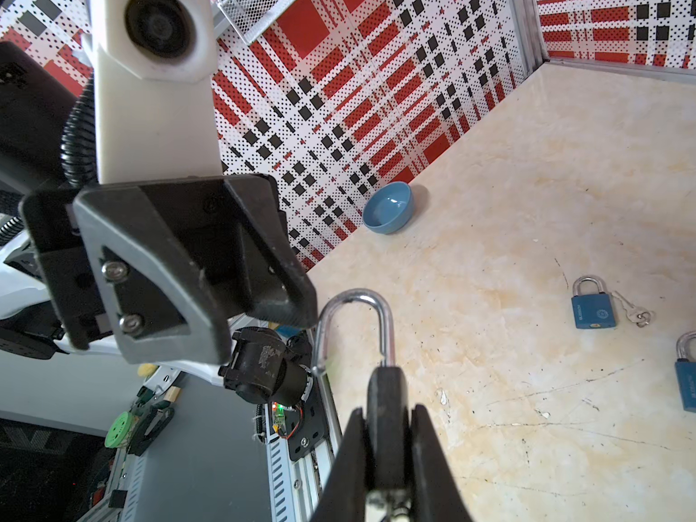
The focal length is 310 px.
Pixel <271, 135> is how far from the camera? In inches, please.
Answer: 24.5 inches
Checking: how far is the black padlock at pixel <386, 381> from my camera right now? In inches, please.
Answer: 3.4 inches
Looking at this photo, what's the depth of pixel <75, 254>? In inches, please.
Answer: 5.2 inches
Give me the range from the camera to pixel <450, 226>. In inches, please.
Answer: 21.1 inches
